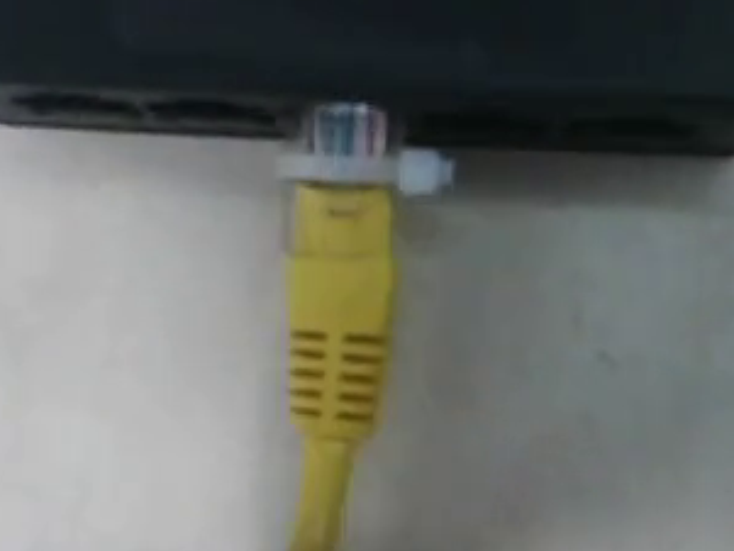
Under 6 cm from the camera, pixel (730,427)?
no

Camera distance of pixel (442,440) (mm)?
133

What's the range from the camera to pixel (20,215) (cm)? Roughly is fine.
14

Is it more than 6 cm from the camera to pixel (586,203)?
yes

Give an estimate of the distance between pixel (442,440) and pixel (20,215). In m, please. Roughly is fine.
0.06

